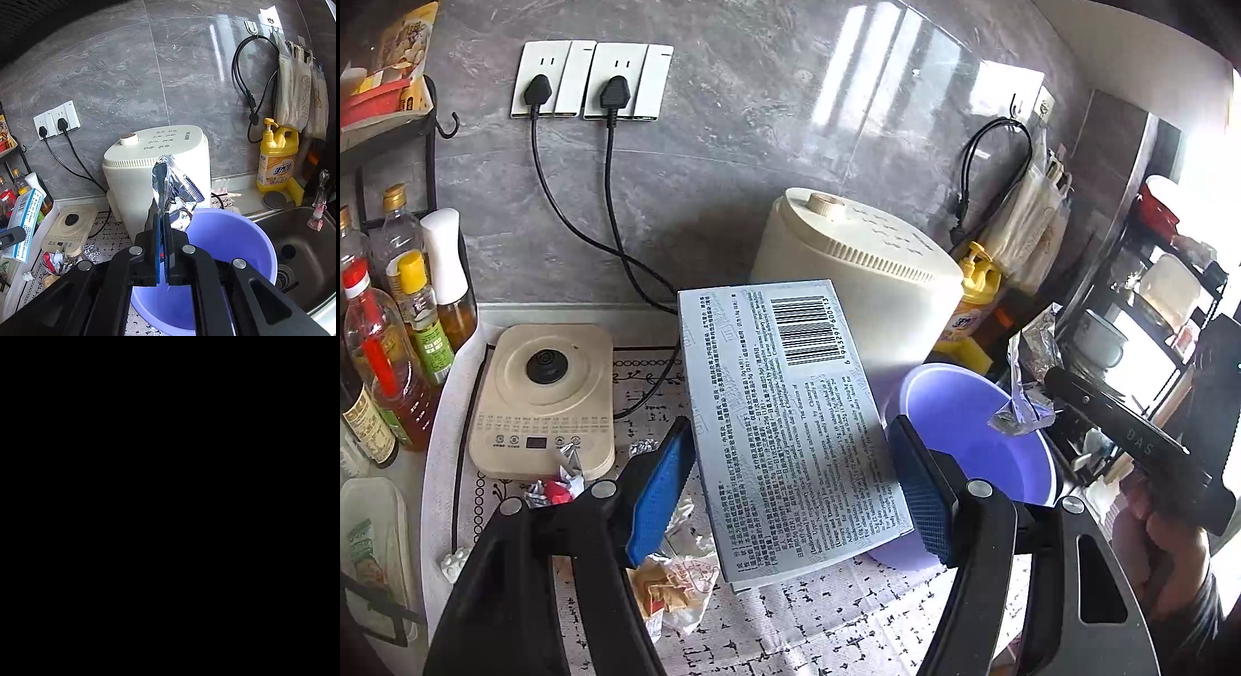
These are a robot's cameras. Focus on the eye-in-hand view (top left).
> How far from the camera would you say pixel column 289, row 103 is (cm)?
Roughly 34.8 cm.
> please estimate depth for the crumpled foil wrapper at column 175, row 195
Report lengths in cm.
Somewhere near 13.5 cm.
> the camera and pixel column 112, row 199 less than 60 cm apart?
yes
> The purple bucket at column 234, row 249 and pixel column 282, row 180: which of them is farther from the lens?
Pixel column 282, row 180, by depth.
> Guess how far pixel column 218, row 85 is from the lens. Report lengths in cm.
Approximately 40.0 cm.
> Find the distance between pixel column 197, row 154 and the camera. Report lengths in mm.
The camera is 256 mm from pixel column 197, row 154.
